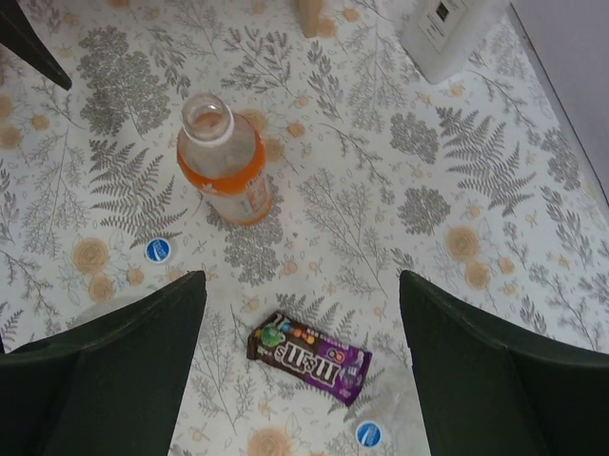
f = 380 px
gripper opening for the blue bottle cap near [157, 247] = 3cm
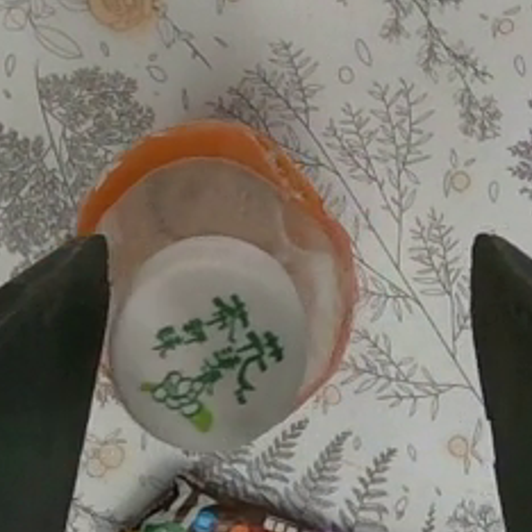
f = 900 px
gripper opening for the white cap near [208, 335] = 3cm
